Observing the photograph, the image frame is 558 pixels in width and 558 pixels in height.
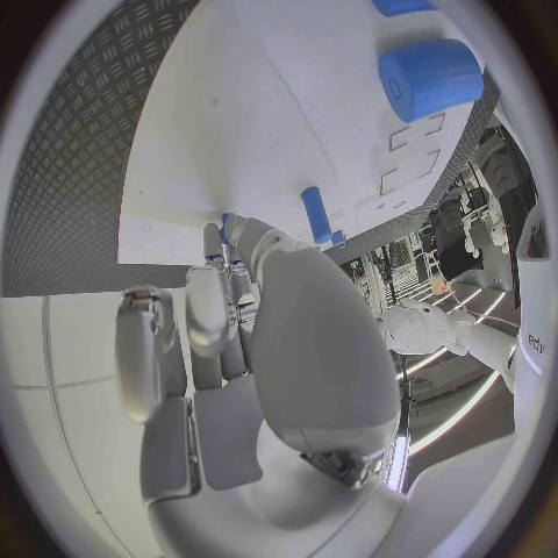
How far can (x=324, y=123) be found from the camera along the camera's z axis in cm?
7.8

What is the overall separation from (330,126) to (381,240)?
0.525m

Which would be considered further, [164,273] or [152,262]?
[164,273]

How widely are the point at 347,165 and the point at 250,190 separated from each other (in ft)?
0.294

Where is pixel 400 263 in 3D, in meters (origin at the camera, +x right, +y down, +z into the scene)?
(1.891, -0.178, 1.844)

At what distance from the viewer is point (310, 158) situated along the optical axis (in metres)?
0.095

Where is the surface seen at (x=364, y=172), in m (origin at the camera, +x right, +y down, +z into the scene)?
(0.093, -0.086, 0.128)

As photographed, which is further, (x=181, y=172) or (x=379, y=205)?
(x=379, y=205)

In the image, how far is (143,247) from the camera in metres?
0.142

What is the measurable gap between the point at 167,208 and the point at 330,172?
0.130m

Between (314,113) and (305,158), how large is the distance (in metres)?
0.027

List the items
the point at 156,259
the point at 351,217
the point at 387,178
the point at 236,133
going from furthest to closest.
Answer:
1. the point at 351,217
2. the point at 156,259
3. the point at 387,178
4. the point at 236,133

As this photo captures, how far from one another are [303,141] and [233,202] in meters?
0.065

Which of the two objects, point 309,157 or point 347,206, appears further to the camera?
point 347,206

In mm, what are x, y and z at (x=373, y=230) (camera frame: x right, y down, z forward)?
(261, -99, 346)

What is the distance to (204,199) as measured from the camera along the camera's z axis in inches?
3.98

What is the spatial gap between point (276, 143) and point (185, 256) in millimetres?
176

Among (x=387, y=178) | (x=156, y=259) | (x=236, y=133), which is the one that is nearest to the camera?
(x=236, y=133)

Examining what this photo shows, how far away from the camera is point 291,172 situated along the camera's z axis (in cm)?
10.4

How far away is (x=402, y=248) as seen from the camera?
1.777 metres

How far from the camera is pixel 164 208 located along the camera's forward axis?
93mm

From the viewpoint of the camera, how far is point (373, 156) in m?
0.108

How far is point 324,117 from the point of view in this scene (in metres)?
0.073
